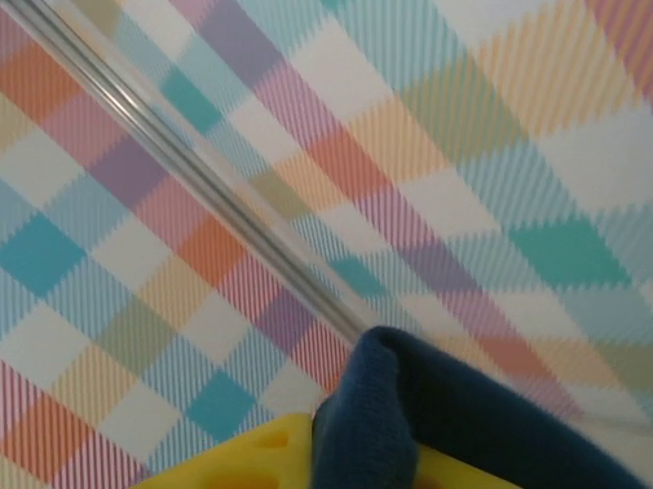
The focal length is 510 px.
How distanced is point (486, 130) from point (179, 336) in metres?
0.546

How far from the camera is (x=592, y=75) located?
34.6 centimetres

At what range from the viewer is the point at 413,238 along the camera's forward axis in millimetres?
619

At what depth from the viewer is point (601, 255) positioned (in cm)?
46.2

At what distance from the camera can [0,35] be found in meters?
0.691

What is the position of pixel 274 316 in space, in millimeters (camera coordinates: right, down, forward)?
(-88, 121, 856)

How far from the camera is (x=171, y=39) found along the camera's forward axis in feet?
1.950

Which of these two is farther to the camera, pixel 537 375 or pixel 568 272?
pixel 537 375

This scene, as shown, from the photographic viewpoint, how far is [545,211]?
46.3cm

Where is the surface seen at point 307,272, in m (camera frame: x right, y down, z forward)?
(-0.034, 0.047, 0.864)

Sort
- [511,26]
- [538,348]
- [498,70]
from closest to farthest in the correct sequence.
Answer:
[511,26] → [498,70] → [538,348]

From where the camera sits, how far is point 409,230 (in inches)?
24.04

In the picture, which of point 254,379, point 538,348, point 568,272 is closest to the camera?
point 568,272

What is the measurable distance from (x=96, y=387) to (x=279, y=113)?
1.499 feet

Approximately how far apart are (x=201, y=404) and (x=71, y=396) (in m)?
0.185

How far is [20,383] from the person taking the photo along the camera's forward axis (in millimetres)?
650

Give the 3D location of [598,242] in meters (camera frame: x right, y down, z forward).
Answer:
(0.240, -0.002, 0.453)

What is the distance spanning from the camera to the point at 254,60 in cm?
53.8

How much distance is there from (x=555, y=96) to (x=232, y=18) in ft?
1.041

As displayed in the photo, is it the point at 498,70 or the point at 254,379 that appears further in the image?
the point at 254,379

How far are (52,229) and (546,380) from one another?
708 millimetres

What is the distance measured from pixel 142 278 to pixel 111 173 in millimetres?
162
